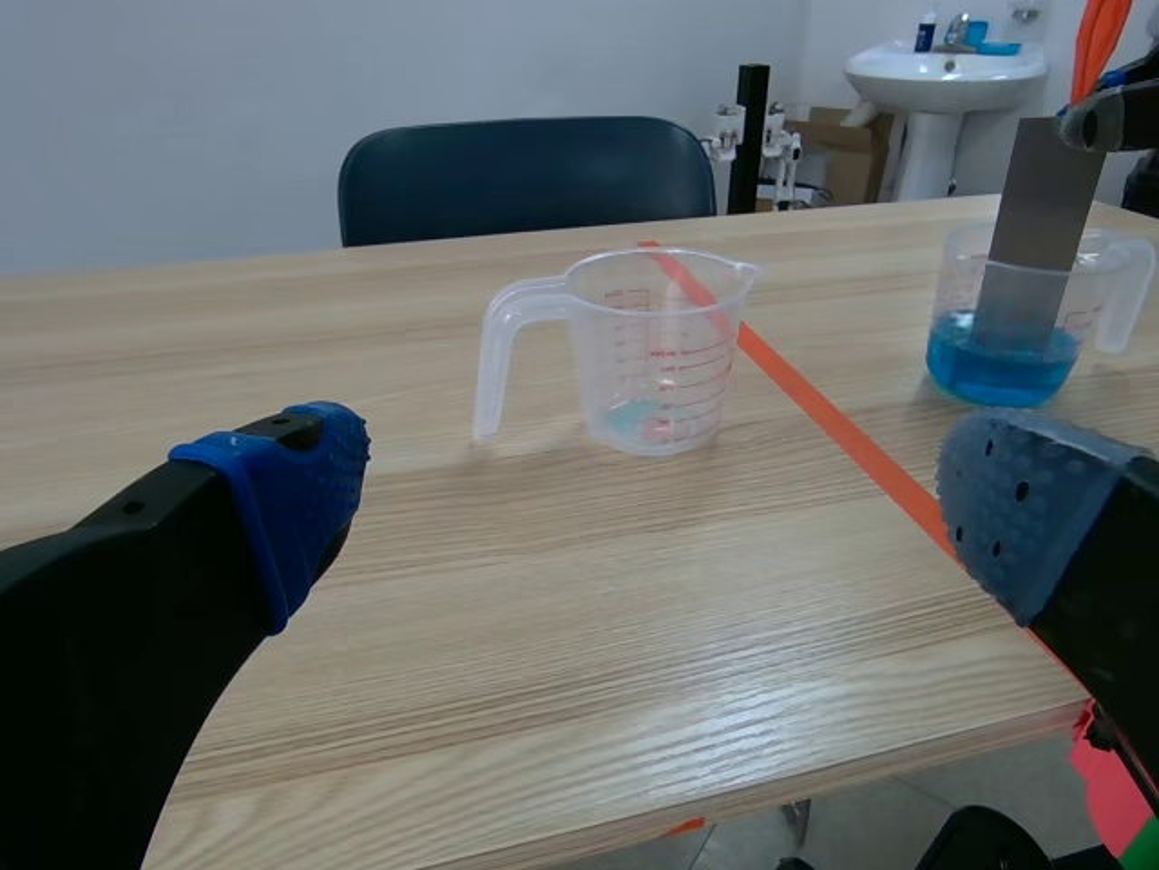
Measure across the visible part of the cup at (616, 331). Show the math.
True span ≈ 10.5 cm
Endpoints: (604, 441), (625, 250)
Apparent span = √((625 − 604)² + (441 − 250)²) = 192 px
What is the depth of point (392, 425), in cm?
39.9
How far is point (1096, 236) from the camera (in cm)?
41.3
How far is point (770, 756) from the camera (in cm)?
22.7
